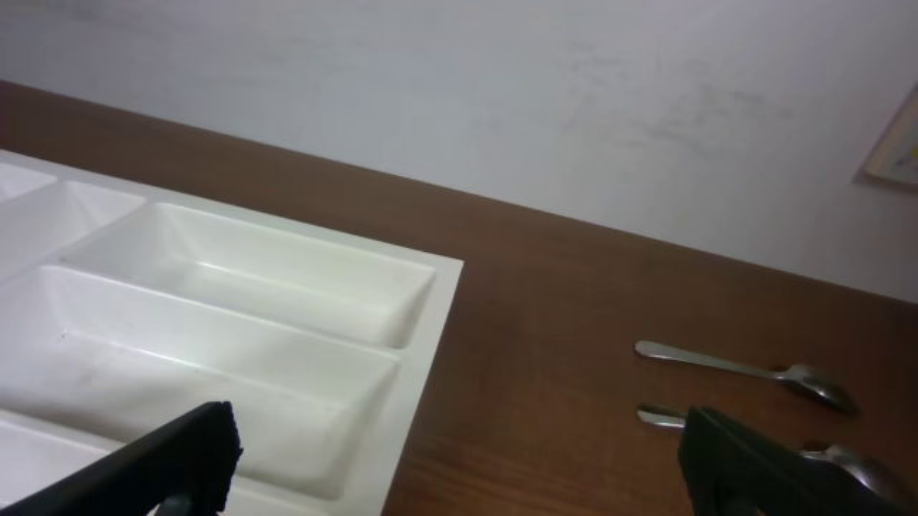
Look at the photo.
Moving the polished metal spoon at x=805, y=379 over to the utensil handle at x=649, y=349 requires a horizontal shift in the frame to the left.
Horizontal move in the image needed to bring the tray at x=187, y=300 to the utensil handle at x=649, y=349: right.
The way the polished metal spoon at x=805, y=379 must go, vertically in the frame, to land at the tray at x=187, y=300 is up.
